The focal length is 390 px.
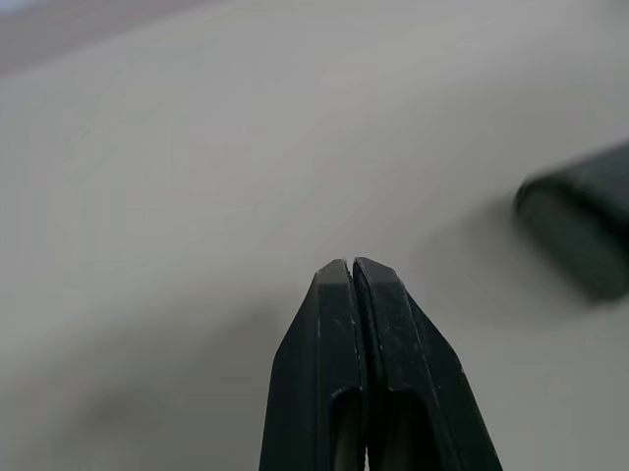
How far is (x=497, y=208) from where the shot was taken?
17.5 centimetres

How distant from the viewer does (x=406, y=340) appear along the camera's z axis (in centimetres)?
6.4

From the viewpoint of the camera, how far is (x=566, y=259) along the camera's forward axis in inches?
6.11

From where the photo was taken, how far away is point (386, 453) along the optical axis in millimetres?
63

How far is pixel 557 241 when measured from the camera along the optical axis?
15.8 centimetres

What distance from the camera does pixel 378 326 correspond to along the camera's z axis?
66mm

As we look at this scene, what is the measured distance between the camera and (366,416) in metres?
0.060

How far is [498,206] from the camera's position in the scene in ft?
0.576

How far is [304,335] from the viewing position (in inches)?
2.67

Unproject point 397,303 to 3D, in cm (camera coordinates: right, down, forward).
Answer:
(1.5, 1.2, 7.1)
